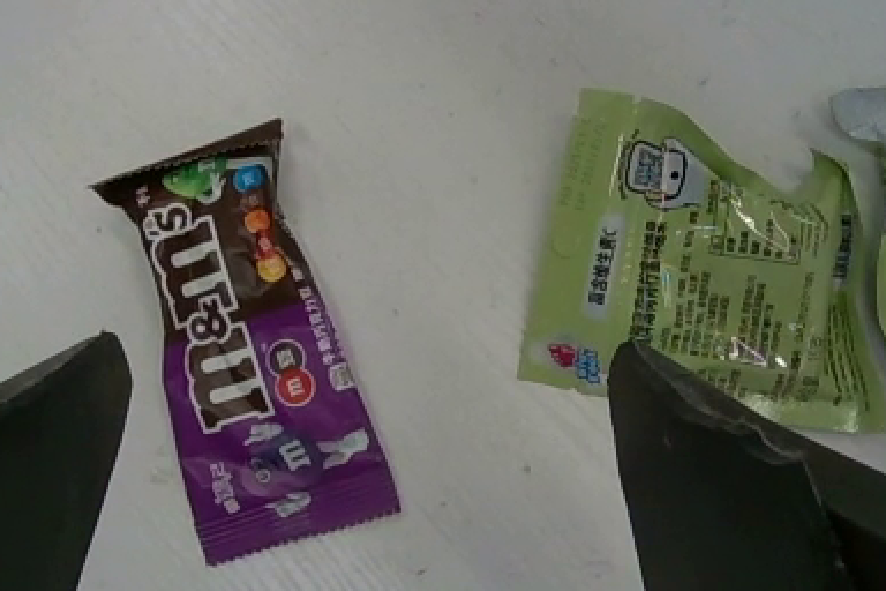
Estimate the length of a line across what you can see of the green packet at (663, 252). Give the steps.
Actual span ≈ 9.2 cm
Edge pixels: (547, 233), (863, 286)
Span in the image = √((863 - 547)² + (286 - 233)²) = 320 px
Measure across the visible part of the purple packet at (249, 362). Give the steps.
Actual span ≈ 12.3 cm
Edge pixels: (183, 154), (305, 537)
Span in the image = √((305 - 183)² + (537 - 154)²) = 402 px
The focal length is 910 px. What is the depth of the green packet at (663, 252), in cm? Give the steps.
Distance from the camera = focal length × actual span / span in the image = 910 × 9.2 / 320 = 26.2 cm
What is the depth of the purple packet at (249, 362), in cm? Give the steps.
Distance from the camera = focal length × actual span / span in the image = 910 × 12.3 / 402 = 27.8 cm
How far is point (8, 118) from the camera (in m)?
0.319
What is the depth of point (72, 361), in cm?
13.1
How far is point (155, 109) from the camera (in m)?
0.312
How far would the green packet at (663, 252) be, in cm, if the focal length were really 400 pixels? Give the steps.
Distance from the camera = focal length × actual span / span in the image = 400 × 9.2 / 320 = 11.5 cm
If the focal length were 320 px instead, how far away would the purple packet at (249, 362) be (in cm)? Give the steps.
Distance from the camera = focal length × actual span / span in the image = 320 × 12.3 / 402 = 9.8 cm
